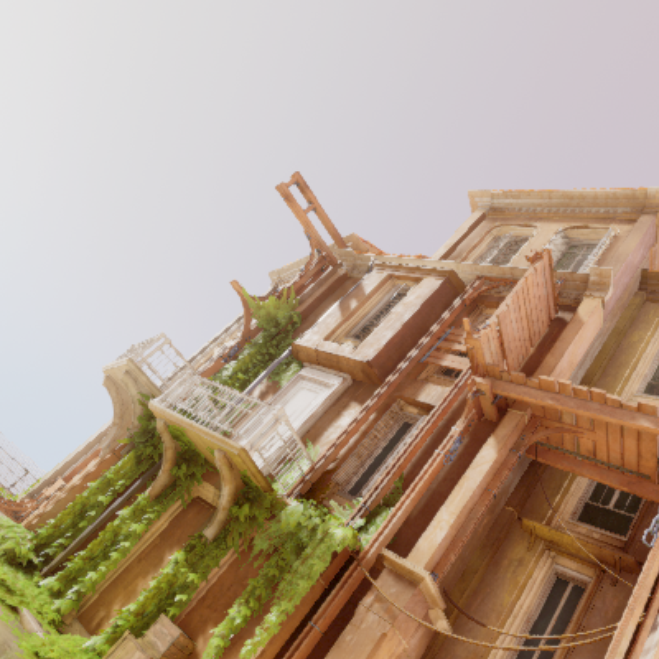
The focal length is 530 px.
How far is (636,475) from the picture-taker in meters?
9.41

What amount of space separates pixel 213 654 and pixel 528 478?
7.06 metres

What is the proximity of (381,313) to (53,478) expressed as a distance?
11879mm

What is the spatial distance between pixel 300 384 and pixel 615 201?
10.2 metres

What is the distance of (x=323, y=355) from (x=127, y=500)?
232 inches

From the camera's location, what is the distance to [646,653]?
6599mm

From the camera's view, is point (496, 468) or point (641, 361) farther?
point (641, 361)

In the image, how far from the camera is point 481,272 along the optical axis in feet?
47.8

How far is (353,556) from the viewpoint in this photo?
8811 mm

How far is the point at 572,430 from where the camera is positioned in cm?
976

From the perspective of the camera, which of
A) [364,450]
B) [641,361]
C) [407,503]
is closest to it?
[407,503]

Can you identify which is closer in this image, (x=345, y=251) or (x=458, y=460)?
(x=458, y=460)

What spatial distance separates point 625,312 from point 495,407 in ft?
20.0

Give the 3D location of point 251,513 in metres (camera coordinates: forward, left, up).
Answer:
(10.35, 1.55, -3.73)

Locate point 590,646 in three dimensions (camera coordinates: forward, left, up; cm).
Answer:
(798, -432, -525)

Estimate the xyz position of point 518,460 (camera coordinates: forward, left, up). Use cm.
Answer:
(1070, -400, -280)

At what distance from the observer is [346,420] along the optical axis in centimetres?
1231

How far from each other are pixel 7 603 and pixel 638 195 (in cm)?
1752

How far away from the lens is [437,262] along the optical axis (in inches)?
610

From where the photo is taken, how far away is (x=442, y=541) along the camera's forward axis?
28.3 feet

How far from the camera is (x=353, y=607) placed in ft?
27.7

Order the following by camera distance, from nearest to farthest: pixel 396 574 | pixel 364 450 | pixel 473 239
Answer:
1. pixel 396 574
2. pixel 364 450
3. pixel 473 239
